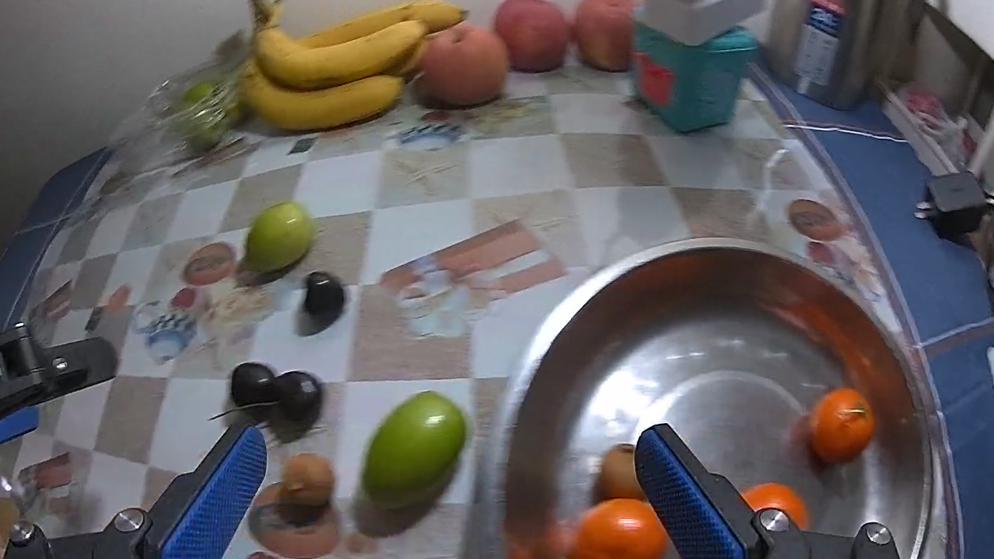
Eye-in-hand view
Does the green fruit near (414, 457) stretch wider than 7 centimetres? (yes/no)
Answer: no
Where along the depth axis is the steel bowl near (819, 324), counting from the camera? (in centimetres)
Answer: It's about 17.5 centimetres away.
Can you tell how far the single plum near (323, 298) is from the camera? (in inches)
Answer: About 9.2 inches.
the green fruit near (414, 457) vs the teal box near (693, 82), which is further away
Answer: The teal box is further away.
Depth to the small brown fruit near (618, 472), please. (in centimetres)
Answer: Depth: 15.8 centimetres.
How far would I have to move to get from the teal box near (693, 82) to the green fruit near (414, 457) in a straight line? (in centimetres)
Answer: About 30.0 centimetres.
